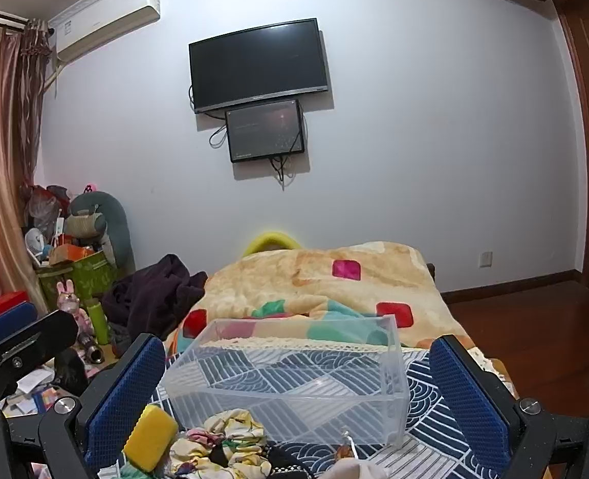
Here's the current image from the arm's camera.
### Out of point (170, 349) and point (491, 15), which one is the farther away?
point (491, 15)

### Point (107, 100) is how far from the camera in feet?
5

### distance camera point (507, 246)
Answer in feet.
5

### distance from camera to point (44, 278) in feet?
5

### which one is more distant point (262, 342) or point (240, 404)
point (262, 342)

